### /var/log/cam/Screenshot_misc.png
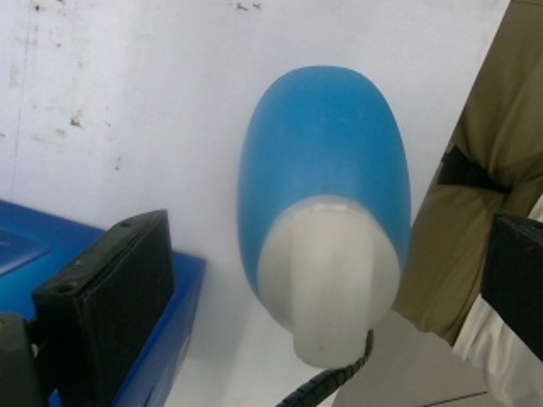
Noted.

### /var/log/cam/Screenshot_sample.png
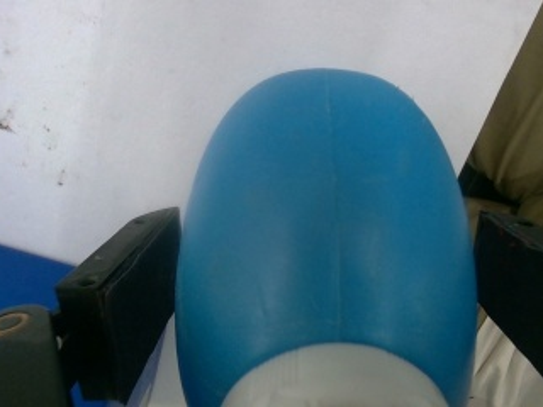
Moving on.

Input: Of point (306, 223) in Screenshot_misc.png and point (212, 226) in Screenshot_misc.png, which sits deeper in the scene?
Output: point (212, 226) in Screenshot_misc.png
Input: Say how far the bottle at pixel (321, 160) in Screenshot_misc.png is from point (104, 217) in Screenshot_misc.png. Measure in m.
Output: 0.248 metres
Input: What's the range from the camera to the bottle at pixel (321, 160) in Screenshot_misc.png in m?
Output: 0.097 metres
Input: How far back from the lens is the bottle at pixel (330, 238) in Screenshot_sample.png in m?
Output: 0.068 metres
